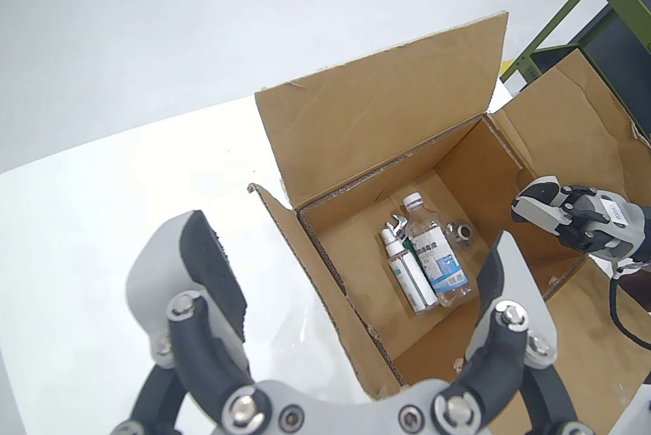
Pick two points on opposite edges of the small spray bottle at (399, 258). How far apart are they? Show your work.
Actual size ≈ 13.9 cm
Edge pixels: (383, 229), (428, 309)
Size in pixels = √((428 - 383)² + (309 - 229)²) = 92 px
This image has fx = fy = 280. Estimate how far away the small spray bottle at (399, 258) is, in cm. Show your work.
Depth = focal length · actual size / size in pixels = 280 · 13.9 / 92 = 42.3 cm
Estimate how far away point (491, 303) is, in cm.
9.1
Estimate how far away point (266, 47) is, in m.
1.288
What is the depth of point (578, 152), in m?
0.342
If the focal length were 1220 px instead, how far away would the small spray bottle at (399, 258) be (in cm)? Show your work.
Depth = focal length · actual size / size in pixels = 1220 · 13.9 / 92 = 184.3 cm
